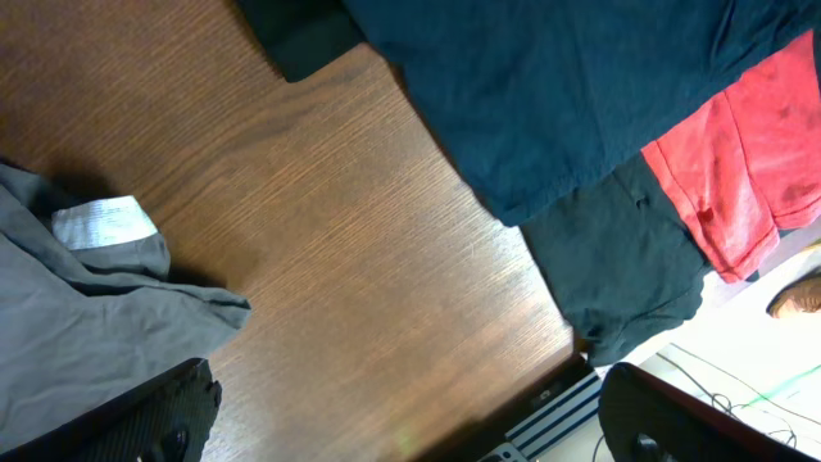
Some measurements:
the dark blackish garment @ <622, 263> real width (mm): 119
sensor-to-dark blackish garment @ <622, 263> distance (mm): 340
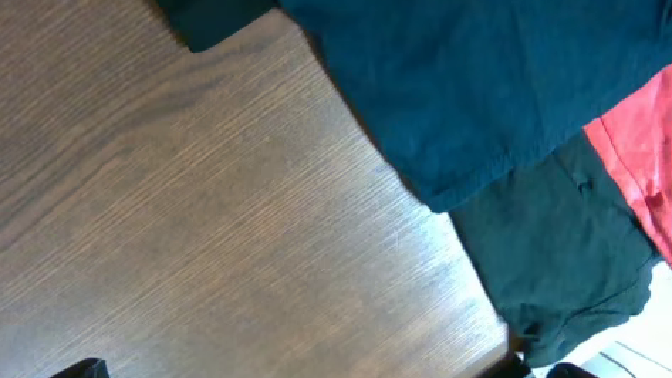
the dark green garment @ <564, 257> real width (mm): 120
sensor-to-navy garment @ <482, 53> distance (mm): 259
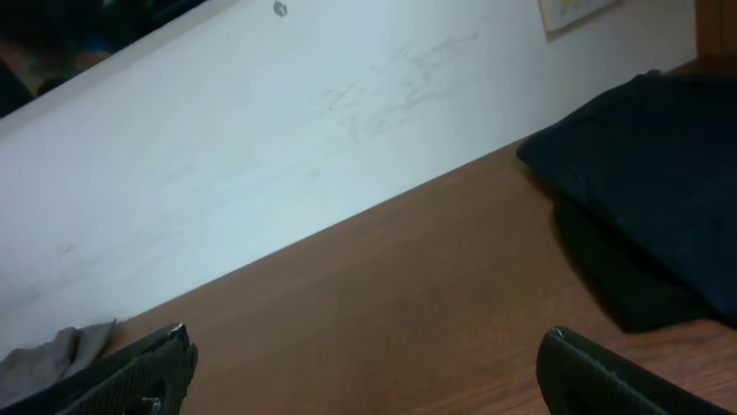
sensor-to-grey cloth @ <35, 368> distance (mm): 637
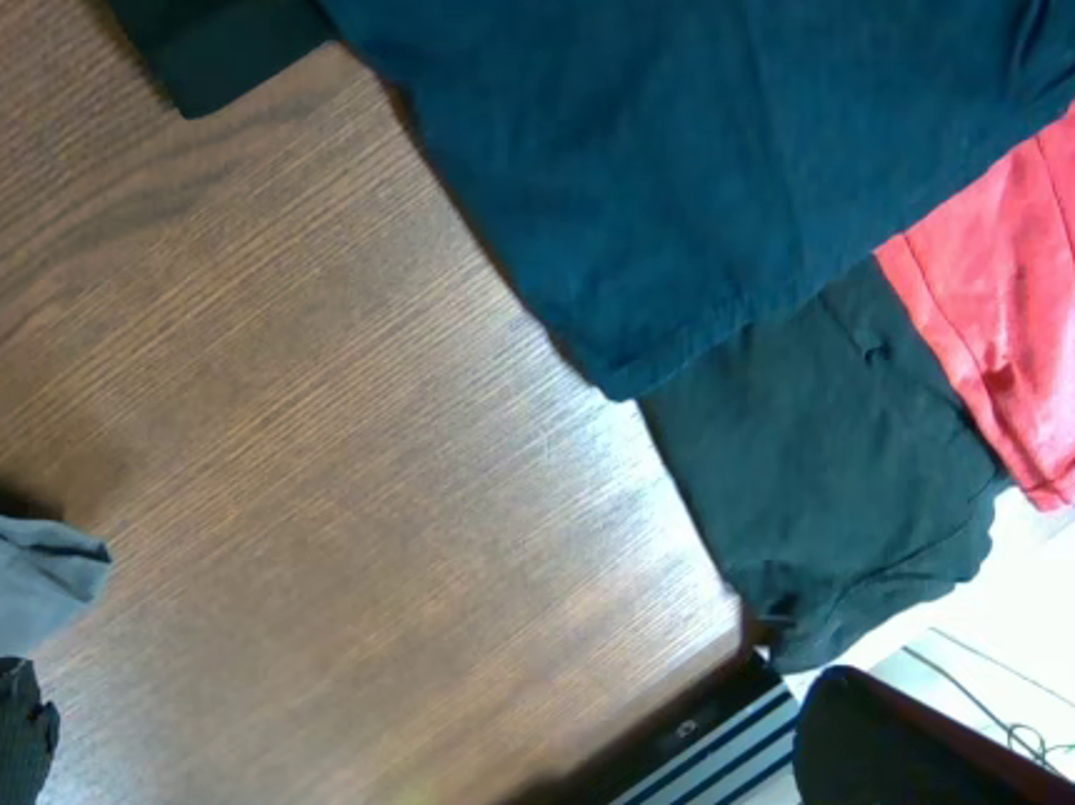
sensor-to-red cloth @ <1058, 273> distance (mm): 315
